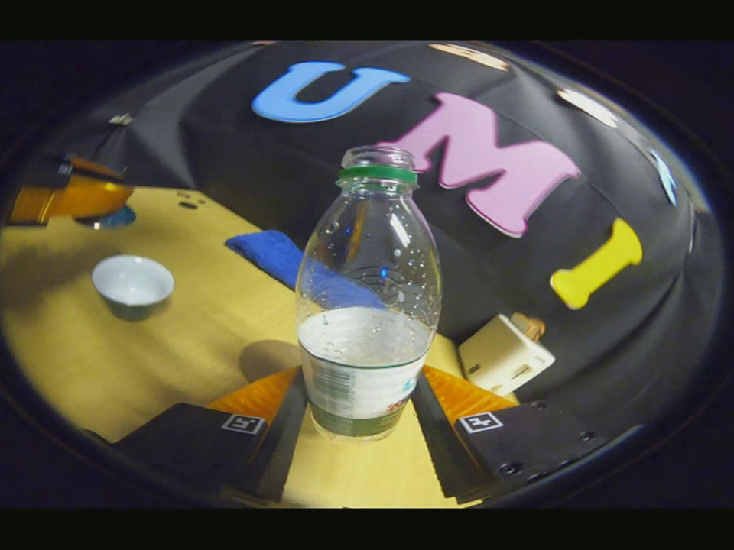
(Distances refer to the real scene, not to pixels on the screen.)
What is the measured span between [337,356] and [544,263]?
61.6 cm

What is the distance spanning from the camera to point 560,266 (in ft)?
1.599

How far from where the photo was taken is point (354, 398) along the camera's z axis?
0.100 m

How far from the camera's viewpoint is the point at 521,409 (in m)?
0.070

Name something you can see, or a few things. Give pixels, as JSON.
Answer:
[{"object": "water bottle", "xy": [365, 306]}]

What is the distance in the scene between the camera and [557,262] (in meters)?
0.486

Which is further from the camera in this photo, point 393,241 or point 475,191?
point 475,191

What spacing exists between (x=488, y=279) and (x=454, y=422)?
0.547 meters

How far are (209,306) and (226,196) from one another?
17.83 inches

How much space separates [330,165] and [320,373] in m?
0.523

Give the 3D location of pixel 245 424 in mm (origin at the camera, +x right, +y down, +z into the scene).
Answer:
(-44, 62, 65)

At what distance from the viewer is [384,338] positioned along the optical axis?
9.4cm

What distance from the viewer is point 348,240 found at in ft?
0.306

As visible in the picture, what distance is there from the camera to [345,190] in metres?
0.100

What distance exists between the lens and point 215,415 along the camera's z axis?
0.066 meters

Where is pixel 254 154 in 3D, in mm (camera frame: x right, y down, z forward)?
(-278, -345, 492)

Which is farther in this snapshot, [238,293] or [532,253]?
[532,253]

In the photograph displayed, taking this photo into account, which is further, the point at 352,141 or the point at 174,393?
the point at 352,141
